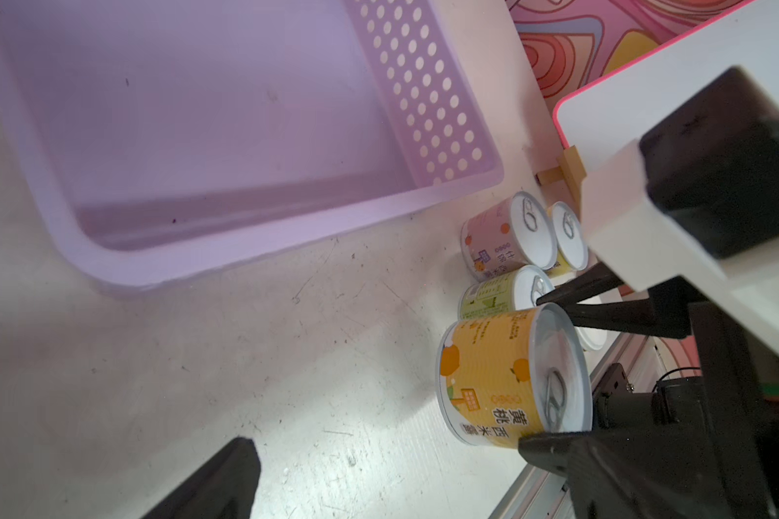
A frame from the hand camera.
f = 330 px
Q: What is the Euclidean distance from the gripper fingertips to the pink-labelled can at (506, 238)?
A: Approx. 22.8 centimeters.
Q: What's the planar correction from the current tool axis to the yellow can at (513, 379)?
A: Right by 5.5 centimeters, down by 4.1 centimeters.
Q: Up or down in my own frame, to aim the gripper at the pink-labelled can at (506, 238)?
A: Down.
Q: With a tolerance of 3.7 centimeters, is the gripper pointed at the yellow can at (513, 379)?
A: Nope.
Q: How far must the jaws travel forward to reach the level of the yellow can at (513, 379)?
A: Approx. 7.1 centimeters.
